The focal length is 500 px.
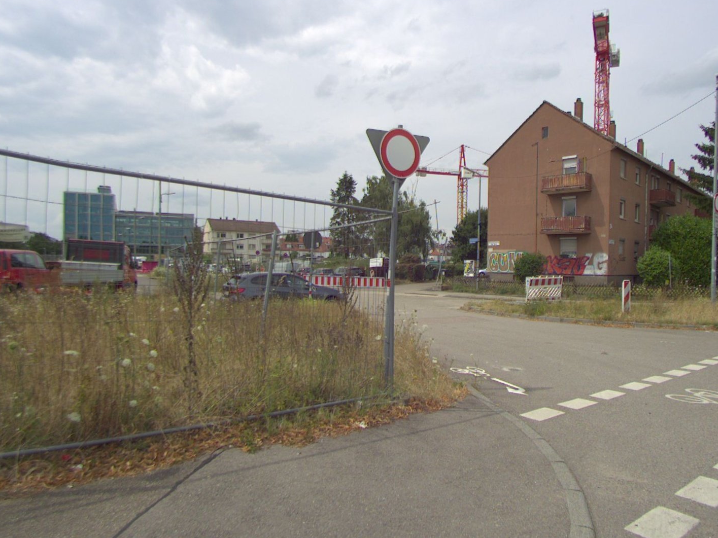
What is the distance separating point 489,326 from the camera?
45.1 ft

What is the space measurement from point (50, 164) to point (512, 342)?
915cm

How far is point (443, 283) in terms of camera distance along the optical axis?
111ft

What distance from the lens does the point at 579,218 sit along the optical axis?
108 ft

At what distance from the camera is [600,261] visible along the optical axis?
32918 millimetres

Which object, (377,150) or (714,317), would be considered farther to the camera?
(714,317)

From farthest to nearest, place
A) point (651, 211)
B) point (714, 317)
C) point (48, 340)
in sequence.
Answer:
1. point (651, 211)
2. point (714, 317)
3. point (48, 340)

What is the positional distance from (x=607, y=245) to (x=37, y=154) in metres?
34.7

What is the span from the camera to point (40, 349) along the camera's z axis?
356 centimetres

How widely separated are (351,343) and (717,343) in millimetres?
8432

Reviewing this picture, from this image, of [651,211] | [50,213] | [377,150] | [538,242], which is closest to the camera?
[50,213]

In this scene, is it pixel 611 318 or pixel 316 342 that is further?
pixel 611 318

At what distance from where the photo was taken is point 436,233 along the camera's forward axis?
61.4 metres

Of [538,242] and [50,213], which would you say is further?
[538,242]

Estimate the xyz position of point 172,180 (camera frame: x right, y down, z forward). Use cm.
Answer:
(-134, -61, 371)

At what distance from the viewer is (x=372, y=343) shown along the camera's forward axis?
23.5 feet

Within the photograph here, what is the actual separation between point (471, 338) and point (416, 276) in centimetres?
3131

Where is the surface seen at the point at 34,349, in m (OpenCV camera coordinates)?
(-2.14, 0.51, 3.47)

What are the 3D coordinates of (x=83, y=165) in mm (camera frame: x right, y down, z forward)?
(-1783, -652, 3386)

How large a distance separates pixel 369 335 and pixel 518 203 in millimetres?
32501

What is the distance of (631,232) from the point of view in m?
35.1

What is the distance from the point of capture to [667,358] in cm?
846

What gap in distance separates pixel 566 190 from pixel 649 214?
29.0 feet
